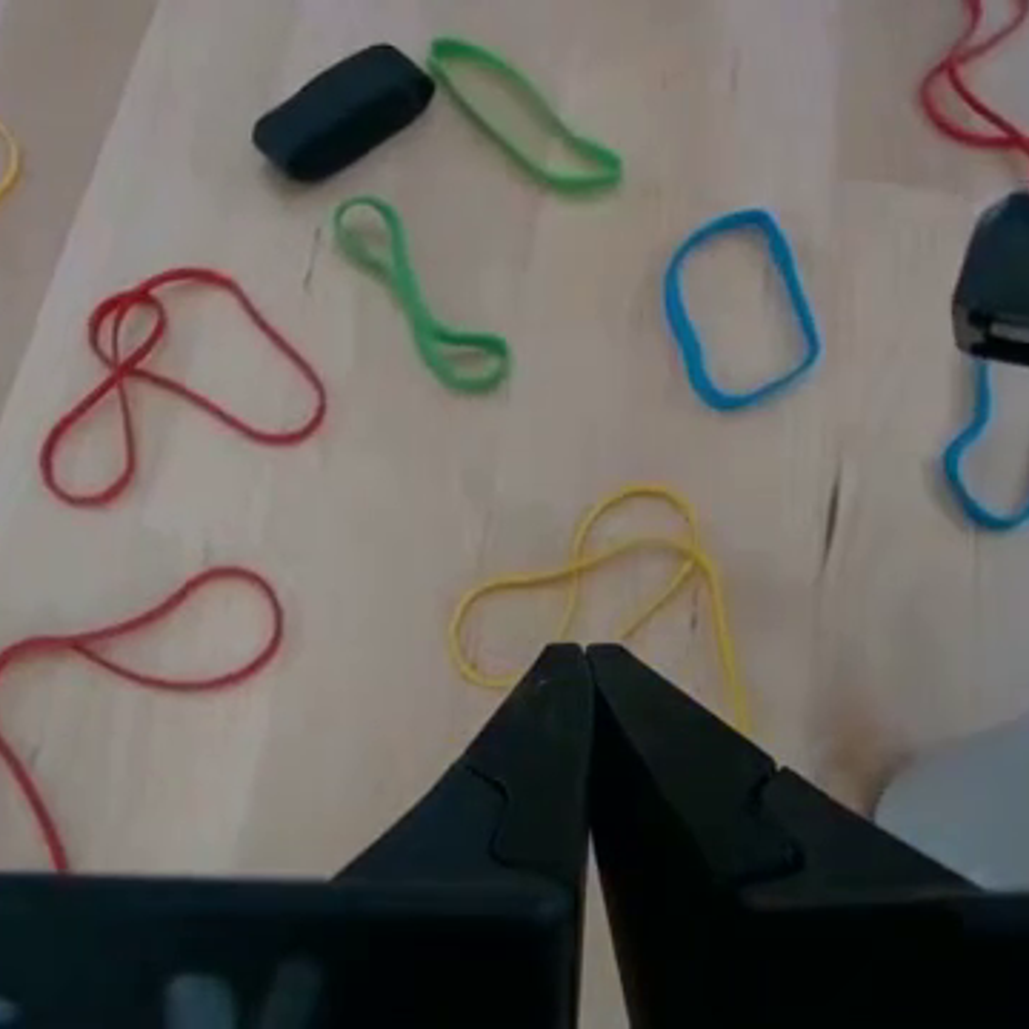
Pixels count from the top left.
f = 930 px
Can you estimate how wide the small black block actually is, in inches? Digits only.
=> 1.1
